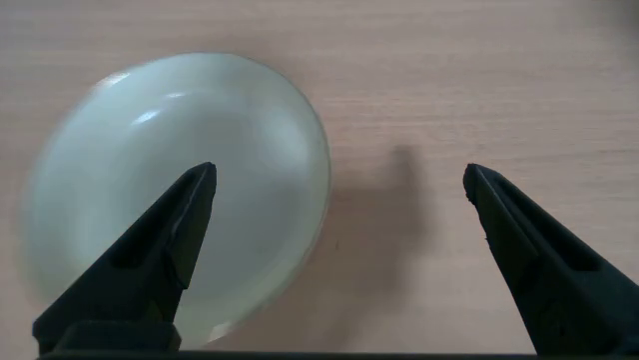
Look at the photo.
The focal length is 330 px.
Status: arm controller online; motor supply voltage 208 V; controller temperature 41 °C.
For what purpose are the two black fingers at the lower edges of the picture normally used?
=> Gripping and holding objects
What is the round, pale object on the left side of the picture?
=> A plate or shallow dish
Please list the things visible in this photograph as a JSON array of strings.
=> ["pale plate", "black gripper fingers", "wood-grain surface"]
depth from camera for the spot at column 525, row 345
=> 13.9 cm
Say the depth of the spot at column 365, row 325.
=> 14.4 cm
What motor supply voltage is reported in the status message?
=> The reported motor supply voltage is 208 V.
What distance is the dish at pixel column 138, row 160 from the camera at?
=> 18.3 cm
